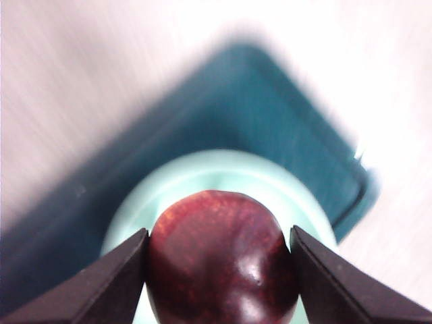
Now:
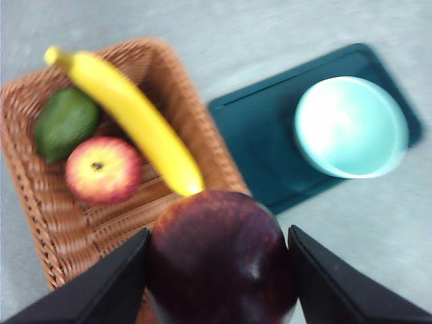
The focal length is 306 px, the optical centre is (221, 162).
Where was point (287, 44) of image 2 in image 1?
[90, 78]
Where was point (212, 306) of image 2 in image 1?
moved
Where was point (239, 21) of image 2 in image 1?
out of view
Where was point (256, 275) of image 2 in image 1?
moved
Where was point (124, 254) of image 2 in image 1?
on the gripper
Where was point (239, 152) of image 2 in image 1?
out of view
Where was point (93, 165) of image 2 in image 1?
out of view
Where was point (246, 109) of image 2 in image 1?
[33, 245]
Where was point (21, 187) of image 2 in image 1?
out of view
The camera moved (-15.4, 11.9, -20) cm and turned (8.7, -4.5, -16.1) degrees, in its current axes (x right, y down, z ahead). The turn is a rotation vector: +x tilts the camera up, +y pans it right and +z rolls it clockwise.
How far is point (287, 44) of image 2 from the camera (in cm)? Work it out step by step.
Same point in image 1: (90, 78)
Lens distortion: small
With the camera's turn undone = (90, 78) rotated by (-8.7, 4.5, 16.1) degrees = (142, 100)
Shift in x = 142 - 287 = -145 px
Pixels from centre = 142 - 221 = -79 px
Depth = (focal length × move right - pixels from centre × move ahead) / shift = (306 × (-15.4) - (-79) × (-20)) / (-145) = (-4712.4 - 1580) / (-145) = -6292.4 / (-145) = 43.4 cm
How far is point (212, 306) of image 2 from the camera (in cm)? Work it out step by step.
Same point in image 1: it moved, so can't triangulate
Depth by eye ≈ 9.4 cm
